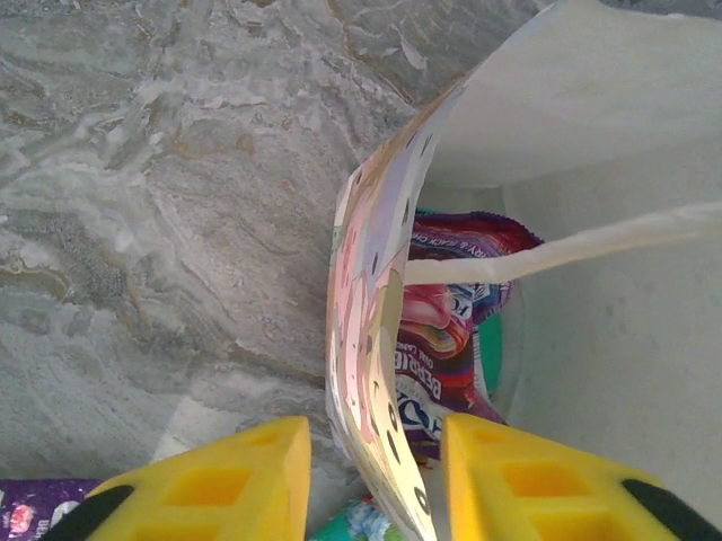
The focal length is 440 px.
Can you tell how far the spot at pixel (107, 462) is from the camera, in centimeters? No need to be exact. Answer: 30 cm
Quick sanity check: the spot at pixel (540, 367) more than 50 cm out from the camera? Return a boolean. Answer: false
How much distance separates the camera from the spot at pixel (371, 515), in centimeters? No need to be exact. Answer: 33 cm
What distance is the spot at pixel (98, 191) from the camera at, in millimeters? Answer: 299 mm
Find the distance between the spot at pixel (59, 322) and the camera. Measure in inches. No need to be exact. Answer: 12 in
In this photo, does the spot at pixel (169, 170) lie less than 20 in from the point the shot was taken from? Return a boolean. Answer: true
